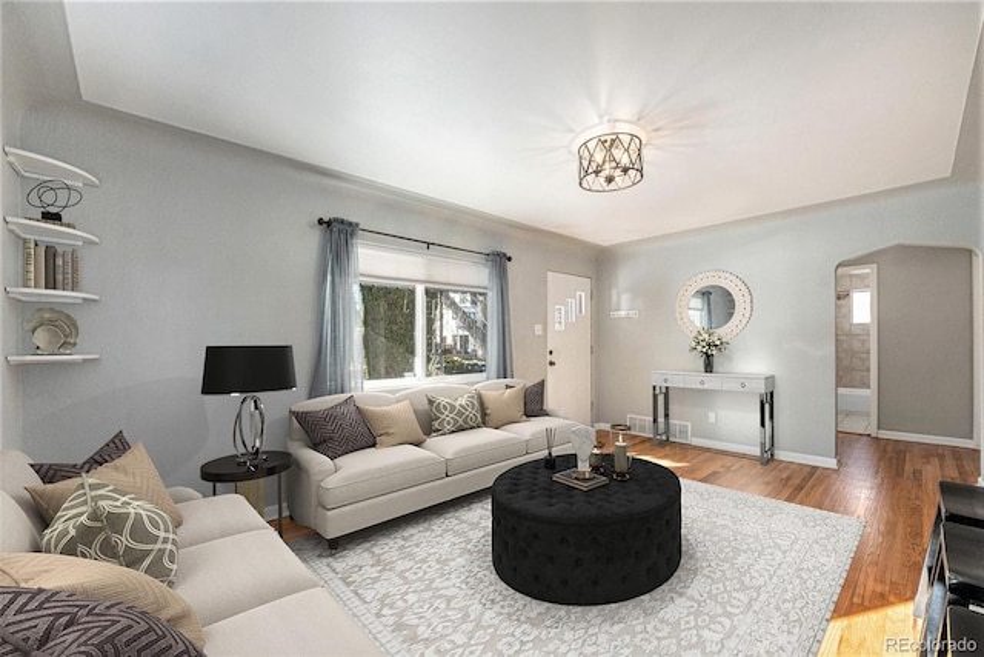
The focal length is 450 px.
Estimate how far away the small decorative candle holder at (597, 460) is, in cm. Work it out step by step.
Endpoints: (596, 443), (596, 472)
Physical size ~ 18.8 cm
Size in pixels = 472 - 443 = 29 px
Distance from the camera = focal length * physical size / size in pixels = 450 * 18.8 / 29 = 291.7 cm
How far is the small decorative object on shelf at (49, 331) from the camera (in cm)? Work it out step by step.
Endpoints: (27, 329), (79, 329)
Physical size ~ 27.8 cm
Size in pixels = 79 - 27 = 52 px
Distance from the camera = focal length * physical size / size in pixels = 450 * 27.8 / 52 = 240.6 cm
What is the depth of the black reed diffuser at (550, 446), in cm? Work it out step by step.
Endpoints: (549, 427), (549, 470)
Physical size ~ 28.6 cm
Size in pixels = 470 - 427 = 43 px
Distance from the camera = focal length * physical size / size in pixels = 450 * 28.6 / 43 = 299.3 cm
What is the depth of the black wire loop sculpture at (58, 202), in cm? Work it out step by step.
Endpoints: (25, 198), (83, 198)
Physical size ~ 32.7 cm
Size in pixels = 83 - 25 = 58 px
Distance from the camera = focal length * physical size / size in pixels = 450 * 32.7 / 58 = 253.7 cm
